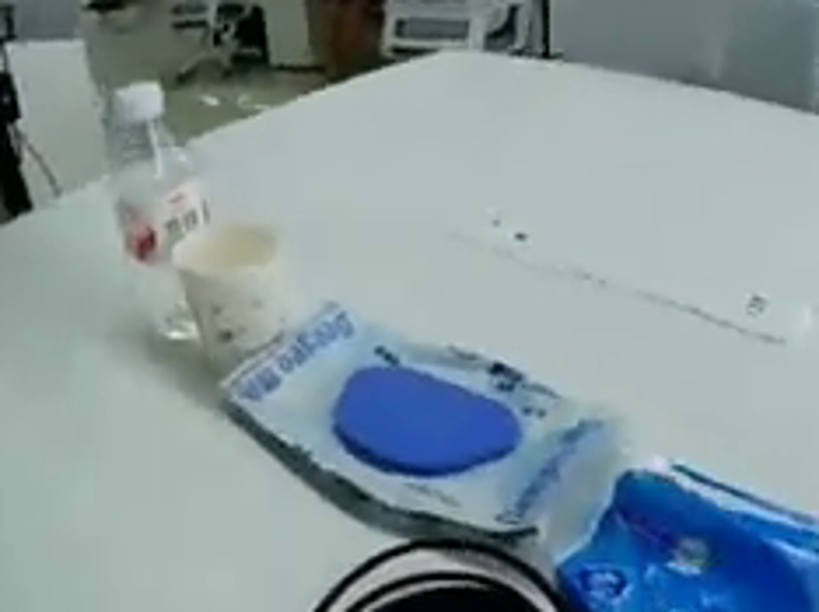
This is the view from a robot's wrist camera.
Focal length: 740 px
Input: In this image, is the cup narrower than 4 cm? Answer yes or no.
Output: No.
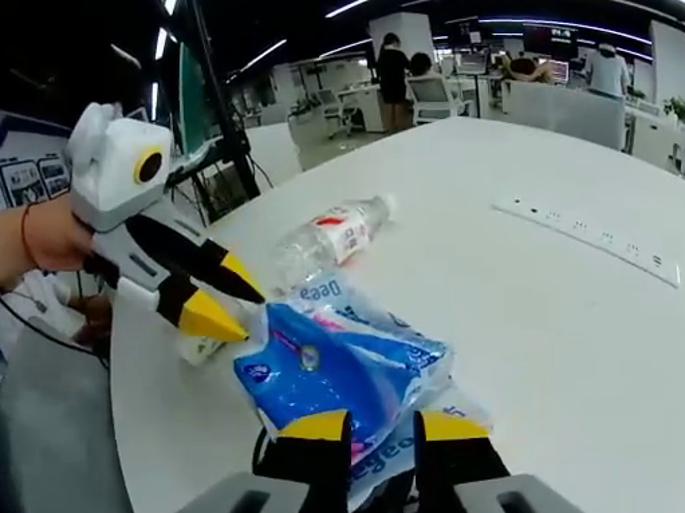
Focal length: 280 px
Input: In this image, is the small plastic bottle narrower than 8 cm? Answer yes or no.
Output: Yes.
